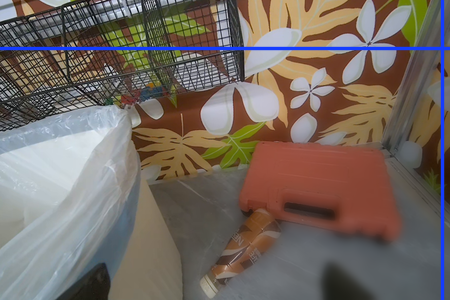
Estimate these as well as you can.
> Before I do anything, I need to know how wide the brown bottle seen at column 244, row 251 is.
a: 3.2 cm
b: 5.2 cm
b
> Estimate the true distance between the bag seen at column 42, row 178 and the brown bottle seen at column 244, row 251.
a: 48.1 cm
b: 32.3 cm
b
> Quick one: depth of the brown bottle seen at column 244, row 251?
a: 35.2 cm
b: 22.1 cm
a
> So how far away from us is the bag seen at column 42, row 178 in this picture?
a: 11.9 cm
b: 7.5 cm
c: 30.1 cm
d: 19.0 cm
c
